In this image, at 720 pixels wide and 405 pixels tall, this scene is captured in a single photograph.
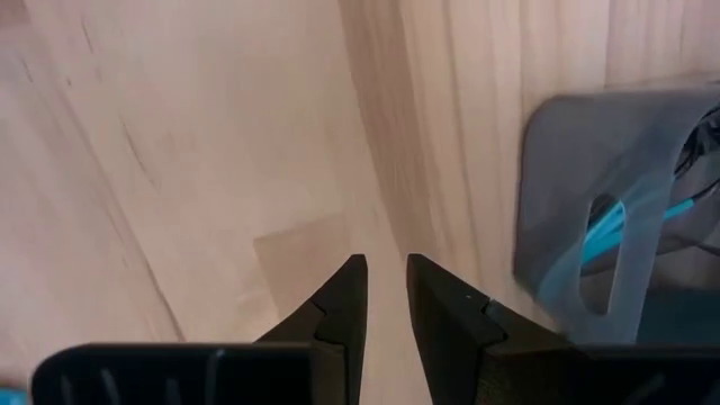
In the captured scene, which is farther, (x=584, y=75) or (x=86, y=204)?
(x=584, y=75)

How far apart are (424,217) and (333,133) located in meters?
0.068

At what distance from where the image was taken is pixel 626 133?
0.474ft

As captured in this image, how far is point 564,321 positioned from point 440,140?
114 millimetres

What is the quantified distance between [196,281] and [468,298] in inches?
5.51

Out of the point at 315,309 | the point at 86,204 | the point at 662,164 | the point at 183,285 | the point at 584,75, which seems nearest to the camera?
the point at 315,309

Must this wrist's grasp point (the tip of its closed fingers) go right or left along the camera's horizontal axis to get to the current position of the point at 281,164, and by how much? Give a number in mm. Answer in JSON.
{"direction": "left", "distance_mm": 45}

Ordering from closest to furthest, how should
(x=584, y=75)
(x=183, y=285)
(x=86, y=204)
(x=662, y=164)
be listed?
(x=662, y=164)
(x=86, y=204)
(x=183, y=285)
(x=584, y=75)

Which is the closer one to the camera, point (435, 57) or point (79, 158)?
point (79, 158)

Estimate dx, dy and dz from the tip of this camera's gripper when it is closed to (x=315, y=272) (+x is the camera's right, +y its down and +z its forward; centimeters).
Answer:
(-3.2, 1.7, 8.0)

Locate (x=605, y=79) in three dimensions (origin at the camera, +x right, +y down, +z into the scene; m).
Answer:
(0.139, -0.070, 0.203)

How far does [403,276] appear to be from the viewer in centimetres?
20.5

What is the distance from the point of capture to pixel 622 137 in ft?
0.476

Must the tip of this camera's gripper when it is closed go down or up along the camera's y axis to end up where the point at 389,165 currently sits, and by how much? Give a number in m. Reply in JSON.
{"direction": "up", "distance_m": 0.038}

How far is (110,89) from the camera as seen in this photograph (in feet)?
0.459

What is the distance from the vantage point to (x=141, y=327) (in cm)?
17.2

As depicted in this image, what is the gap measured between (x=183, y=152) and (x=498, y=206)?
0.166 metres

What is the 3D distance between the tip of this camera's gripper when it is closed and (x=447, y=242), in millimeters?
105

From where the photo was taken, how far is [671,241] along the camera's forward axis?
10.20 inches

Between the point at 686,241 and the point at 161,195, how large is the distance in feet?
1.124

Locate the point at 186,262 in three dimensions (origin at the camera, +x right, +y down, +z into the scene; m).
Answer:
(-0.079, 0.027, 0.168)

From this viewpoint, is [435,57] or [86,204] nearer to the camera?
[86,204]

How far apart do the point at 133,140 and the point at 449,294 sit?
0.452 ft

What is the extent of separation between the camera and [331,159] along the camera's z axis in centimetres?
17.3

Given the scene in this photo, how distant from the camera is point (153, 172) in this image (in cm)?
15.3

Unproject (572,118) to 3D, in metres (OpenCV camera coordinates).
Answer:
(0.103, -0.041, 0.174)

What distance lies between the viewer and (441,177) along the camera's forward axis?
0.192 meters
